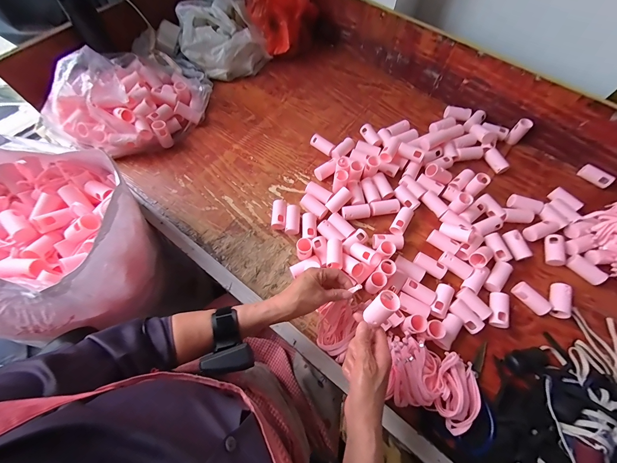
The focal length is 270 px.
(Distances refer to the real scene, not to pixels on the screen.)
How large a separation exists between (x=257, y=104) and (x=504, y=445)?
940 mm

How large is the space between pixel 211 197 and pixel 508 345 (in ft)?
2.33

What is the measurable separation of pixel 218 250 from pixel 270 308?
0.858ft

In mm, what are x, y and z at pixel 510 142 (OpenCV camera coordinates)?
(549, -241, 727)

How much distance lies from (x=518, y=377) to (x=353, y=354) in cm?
33.8

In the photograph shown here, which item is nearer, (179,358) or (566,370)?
(179,358)

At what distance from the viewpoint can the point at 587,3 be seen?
57.8 centimetres

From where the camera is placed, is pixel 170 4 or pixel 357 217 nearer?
pixel 357 217

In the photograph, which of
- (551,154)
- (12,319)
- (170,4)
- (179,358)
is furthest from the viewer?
(170,4)

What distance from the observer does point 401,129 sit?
2.366 ft

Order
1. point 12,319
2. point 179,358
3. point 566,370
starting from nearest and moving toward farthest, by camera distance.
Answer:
point 179,358
point 12,319
point 566,370

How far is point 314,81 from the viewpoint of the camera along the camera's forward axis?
0.83 meters

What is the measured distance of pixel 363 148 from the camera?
0.69 metres

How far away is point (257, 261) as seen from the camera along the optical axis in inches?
23.12

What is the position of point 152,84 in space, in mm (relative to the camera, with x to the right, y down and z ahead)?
(-432, -405, 738)

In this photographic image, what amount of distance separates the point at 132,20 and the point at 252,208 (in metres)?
0.67

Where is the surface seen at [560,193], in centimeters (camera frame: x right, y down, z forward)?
(61.3, -9.2, 64.9)

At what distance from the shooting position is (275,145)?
0.73 m

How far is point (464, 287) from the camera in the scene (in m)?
0.54

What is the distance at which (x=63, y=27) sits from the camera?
2.245 ft

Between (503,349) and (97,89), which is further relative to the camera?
(97,89)

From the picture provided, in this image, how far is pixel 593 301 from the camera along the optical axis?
1.802ft

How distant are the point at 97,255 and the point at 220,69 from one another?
662mm
